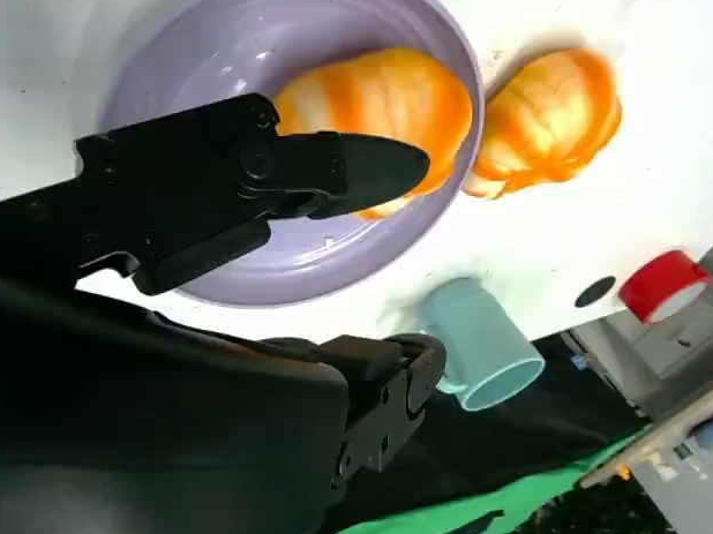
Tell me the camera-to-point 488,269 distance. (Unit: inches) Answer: About 16.3 inches
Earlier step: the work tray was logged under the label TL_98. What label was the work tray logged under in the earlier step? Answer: It was logged under the label TL_98.
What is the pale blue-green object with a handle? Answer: It is a mug.
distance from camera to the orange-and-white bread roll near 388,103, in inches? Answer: About 8.0 inches
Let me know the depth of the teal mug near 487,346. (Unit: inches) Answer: About 14.3 inches
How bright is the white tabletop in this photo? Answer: It is very brightly lit, with some parts looking washed out.
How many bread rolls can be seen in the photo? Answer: There are two bread rolls.
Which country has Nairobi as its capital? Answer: Kenya
